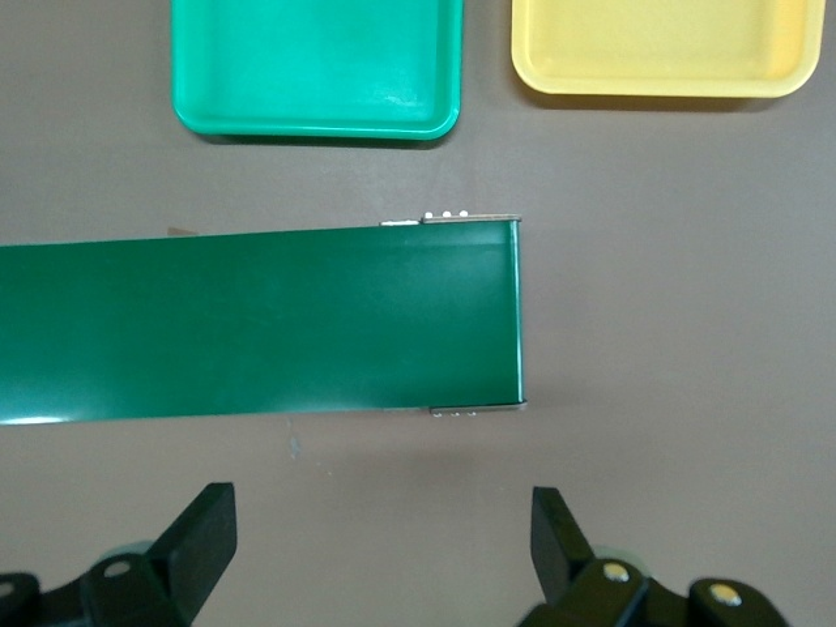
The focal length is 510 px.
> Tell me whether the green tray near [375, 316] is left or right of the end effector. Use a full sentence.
The lateral correction needed for the green tray near [375, 316] is to the left.
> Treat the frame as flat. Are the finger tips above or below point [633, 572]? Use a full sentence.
The finger tips appear above point [633, 572] in the frame.
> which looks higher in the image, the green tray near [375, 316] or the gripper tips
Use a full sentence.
In the image, the green tray near [375, 316] appears higher than the gripper tips.
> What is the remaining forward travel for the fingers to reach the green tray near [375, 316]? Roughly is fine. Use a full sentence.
The forward distance from the fingertips along the approach axis to the green tray near [375, 316] is 10 inches.
